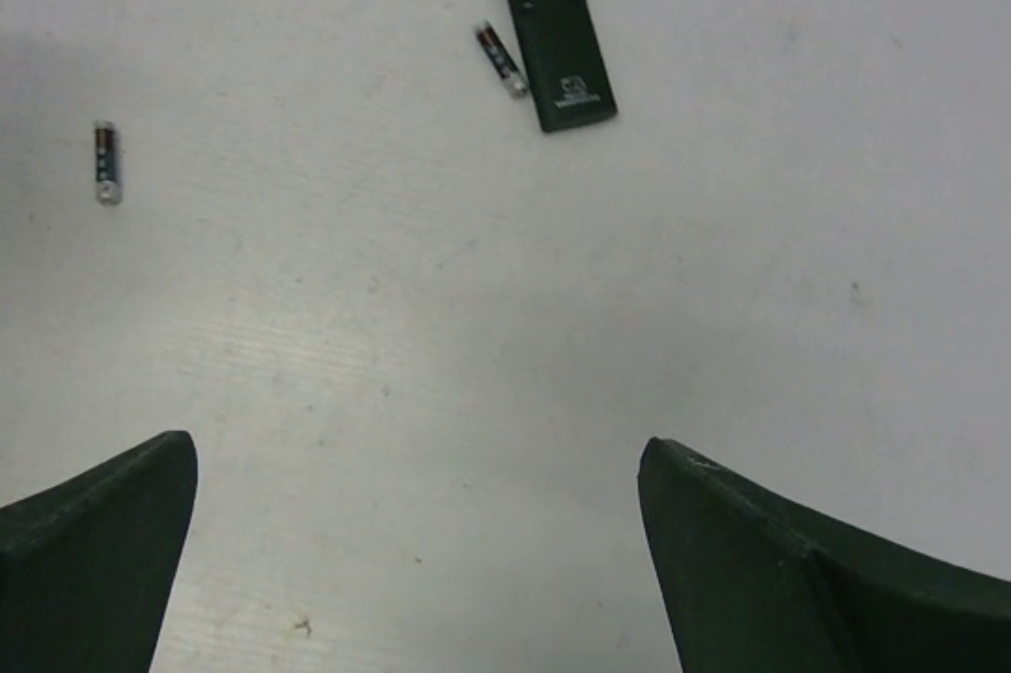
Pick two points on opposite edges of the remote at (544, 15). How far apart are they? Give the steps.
Real size ≈ 3.8 cm
Opposite edges: (515, 24), (587, 3)
Apparent size = sqrt((587 - 515)^2 + (24 - 3)^2) = 75 px
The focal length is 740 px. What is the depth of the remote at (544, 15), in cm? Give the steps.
Distance from the camera = focal length * real size / apparent size = 740 * 3.8 / 75 = 37.5 cm
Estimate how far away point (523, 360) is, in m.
0.358
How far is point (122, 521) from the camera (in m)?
0.111
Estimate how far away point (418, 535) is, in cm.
34.7
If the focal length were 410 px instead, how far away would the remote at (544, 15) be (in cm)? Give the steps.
Distance from the camera = focal length * real size / apparent size = 410 * 3.8 / 75 = 20.8 cm
